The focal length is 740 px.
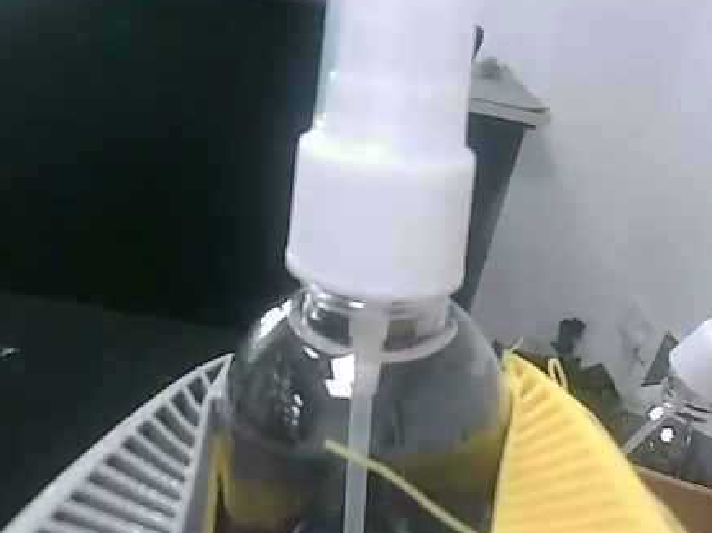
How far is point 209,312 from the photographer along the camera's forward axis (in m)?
0.604

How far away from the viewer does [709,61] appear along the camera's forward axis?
124.9 cm

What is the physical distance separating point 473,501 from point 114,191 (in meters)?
0.483

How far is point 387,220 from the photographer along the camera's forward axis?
94mm

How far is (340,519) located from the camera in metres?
0.100

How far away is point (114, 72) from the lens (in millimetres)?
486

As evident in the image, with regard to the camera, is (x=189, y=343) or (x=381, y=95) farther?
(x=189, y=343)

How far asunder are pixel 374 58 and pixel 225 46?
423mm

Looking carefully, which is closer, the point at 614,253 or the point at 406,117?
the point at 406,117

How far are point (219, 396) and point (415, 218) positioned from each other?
42mm

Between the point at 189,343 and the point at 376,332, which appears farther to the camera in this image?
the point at 189,343

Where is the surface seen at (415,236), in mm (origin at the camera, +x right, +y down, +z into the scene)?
(8, -4, 95)

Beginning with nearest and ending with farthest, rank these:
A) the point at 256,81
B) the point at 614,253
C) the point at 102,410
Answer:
the point at 102,410
the point at 256,81
the point at 614,253

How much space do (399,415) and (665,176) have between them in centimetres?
140.2

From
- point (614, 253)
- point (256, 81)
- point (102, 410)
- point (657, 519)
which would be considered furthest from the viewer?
point (614, 253)

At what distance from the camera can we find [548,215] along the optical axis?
161.0 centimetres

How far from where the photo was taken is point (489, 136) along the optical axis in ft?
5.154

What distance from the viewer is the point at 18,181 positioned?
53.4 cm

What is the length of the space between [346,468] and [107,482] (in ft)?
0.099

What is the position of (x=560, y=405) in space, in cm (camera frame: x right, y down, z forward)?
(3.0, 2.1, 11.3)

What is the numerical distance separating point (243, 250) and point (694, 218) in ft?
3.218

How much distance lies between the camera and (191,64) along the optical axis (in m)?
0.489

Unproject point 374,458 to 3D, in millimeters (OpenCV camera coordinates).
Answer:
(2, 25, 98)
